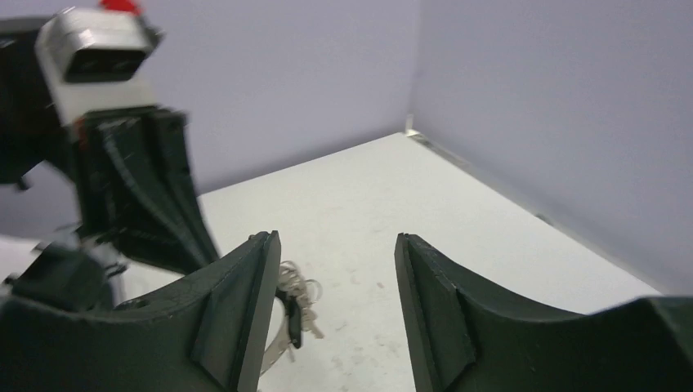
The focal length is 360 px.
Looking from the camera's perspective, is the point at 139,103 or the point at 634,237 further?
the point at 634,237

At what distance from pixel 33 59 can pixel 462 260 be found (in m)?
0.579

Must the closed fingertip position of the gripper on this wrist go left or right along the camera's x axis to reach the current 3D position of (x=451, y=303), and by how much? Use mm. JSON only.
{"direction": "right", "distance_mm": 27}

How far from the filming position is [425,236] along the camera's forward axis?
642mm

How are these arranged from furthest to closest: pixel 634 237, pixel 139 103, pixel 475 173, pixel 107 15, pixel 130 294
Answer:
pixel 475 173
pixel 634 237
pixel 130 294
pixel 139 103
pixel 107 15

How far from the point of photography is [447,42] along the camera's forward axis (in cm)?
78.7

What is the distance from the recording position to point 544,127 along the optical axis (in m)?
0.659

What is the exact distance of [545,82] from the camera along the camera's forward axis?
0.626 meters

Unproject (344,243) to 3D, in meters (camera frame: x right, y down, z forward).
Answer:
(0.001, 0.085, 0.625)

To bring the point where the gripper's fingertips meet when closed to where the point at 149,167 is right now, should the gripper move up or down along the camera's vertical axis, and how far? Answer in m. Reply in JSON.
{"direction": "up", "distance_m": 0.037}

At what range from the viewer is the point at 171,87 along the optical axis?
628 mm

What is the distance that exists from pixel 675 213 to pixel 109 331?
712 millimetres

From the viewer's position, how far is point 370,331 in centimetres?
48.9

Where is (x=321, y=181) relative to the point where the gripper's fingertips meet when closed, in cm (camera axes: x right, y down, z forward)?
(-4.6, -4.8, 63.0)

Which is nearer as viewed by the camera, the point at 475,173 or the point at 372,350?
the point at 372,350

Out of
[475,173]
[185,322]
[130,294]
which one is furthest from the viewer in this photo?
[475,173]

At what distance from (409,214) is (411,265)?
0.581m

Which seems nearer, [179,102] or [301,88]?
[179,102]

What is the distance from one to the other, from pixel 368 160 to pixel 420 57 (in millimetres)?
290

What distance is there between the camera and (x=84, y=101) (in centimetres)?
21.1

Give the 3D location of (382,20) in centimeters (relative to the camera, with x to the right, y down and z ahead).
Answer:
(8.4, -38.8, 78.1)

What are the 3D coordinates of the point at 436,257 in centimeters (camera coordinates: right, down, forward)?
(2.9, 1.9, 11.0)

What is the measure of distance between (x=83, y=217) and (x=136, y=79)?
0.328 ft

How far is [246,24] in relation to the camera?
2.094 feet

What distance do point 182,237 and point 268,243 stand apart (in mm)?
125

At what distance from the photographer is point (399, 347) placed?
0.468m

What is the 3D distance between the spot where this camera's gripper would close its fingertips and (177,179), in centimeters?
14.4
